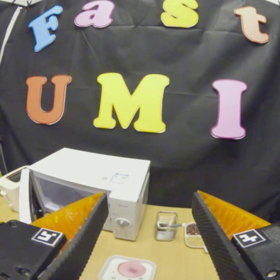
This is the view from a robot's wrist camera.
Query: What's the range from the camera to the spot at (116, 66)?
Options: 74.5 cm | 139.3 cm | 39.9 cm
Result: 74.5 cm
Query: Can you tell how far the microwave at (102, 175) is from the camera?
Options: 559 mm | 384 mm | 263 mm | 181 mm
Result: 559 mm
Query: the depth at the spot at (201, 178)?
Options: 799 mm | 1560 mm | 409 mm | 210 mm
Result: 799 mm
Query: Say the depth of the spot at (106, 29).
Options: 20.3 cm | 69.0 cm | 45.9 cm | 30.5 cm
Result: 69.0 cm
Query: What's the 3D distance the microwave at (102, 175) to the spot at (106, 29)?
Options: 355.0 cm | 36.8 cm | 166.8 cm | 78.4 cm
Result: 78.4 cm
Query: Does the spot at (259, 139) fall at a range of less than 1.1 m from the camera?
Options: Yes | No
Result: Yes
